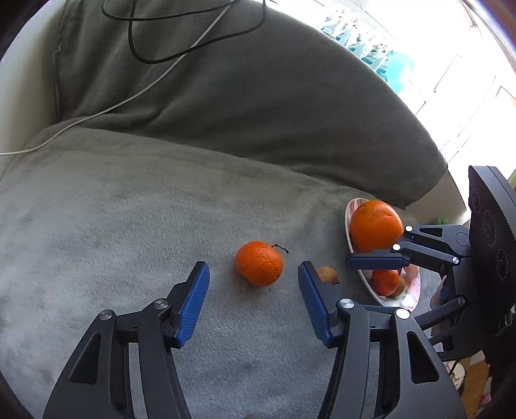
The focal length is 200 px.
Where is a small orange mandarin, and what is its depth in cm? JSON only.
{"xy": [259, 263], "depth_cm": 13.7}
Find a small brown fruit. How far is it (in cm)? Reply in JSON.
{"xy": [326, 275], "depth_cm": 16.4}
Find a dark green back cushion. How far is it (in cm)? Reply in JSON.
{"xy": [258, 106], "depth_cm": 22.6}
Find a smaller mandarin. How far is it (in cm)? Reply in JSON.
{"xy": [385, 281], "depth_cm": 17.9}
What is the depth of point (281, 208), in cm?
22.0
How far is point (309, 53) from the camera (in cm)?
17.0
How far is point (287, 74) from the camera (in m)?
0.193
